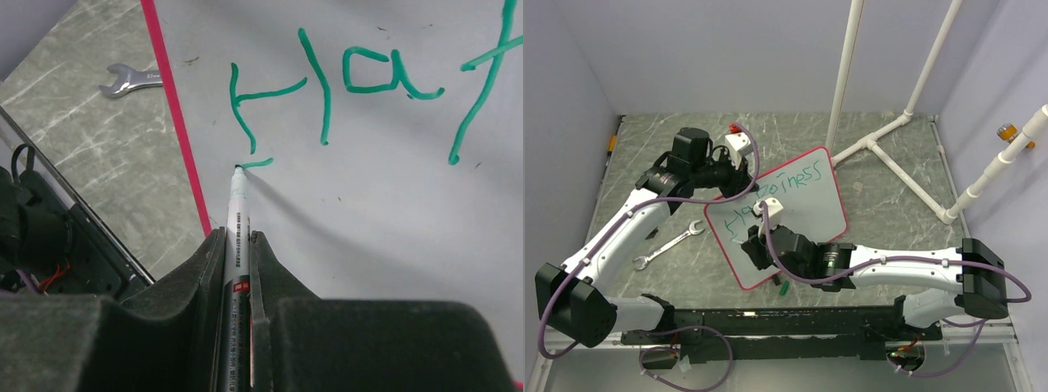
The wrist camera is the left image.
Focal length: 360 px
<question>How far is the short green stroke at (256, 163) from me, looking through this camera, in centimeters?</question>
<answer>Approximately 18.5 centimeters.</answer>
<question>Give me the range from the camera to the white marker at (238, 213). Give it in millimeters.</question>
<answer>Approximately 149 millimeters.</answer>
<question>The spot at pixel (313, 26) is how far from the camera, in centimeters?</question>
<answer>Approximately 13.6 centimeters.</answer>
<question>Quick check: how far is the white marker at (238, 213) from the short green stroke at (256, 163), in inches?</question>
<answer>Approximately 1.7 inches.</answer>
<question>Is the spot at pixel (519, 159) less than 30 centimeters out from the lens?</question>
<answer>Yes.</answer>
